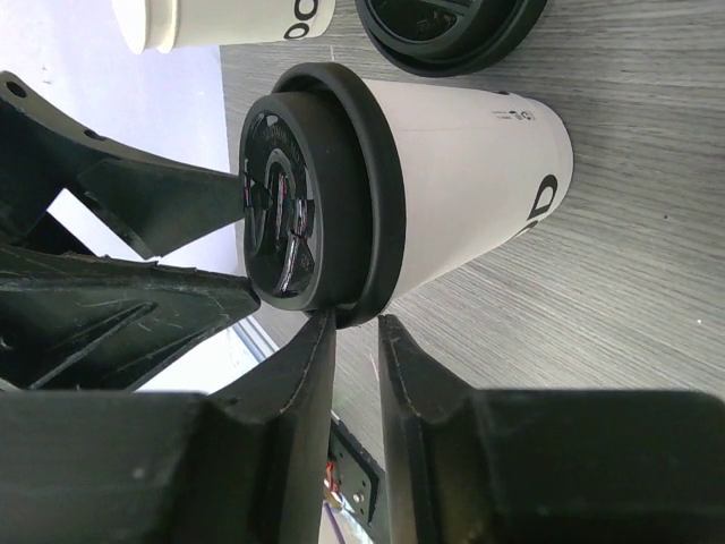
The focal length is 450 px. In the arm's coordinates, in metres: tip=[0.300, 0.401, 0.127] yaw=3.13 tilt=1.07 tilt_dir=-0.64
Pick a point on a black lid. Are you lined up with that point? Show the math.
Black lid: pixel (432, 39)
Spot straight below the gripper: (556, 267)
Offset right in the image ≈ -0.044 m
Offset up in the image ≈ 0.097 m
Image right, in the arm's axes = (cos(yaw), sin(yaw)) = (cos(3.13), sin(3.13)) = (-1.000, 0.012)
Image up, in the arm's axes = (-sin(yaw), cos(yaw)) = (-0.012, -1.000)
Move = offset right · image right + offset up · image up = -0.044 · (-1.000, 0.012) + 0.097 · (-0.012, -1.000) = (0.043, -0.098) m
New position = tip + move = (0.300, 0.401) + (0.043, -0.098) = (0.343, 0.303) m
Distance to move = √(0.043² + (-0.098)²) = 0.107 m
Lined up (within 0.02 m)? 0.107 ≥ 0.02, so no
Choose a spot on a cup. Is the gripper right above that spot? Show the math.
Cup: pixel (164, 25)
Spot straight below the gripper: (556, 267)
Offset right in the image ≈ -0.181 m
Offset up in the image ≈ 0.115 m
Image right, in the arm's axes = (cos(yaw), sin(yaw)) = (cos(3.13), sin(3.13)) = (-1.000, 0.012)
Image up, in the arm's axes = (-sin(yaw), cos(yaw)) = (-0.012, -1.000)
Move = offset right · image right + offset up · image up = -0.181 · (-1.000, 0.012) + 0.115 · (-0.012, -1.000) = (0.180, -0.117) m
New position = tip + move = (0.300, 0.401) + (0.180, -0.117) = (0.480, 0.284) m
Distance to move = √(0.180² + (-0.117)²) = 0.215 m
Lined up (within 0.02 m)? 0.215 ≥ 0.02, so no
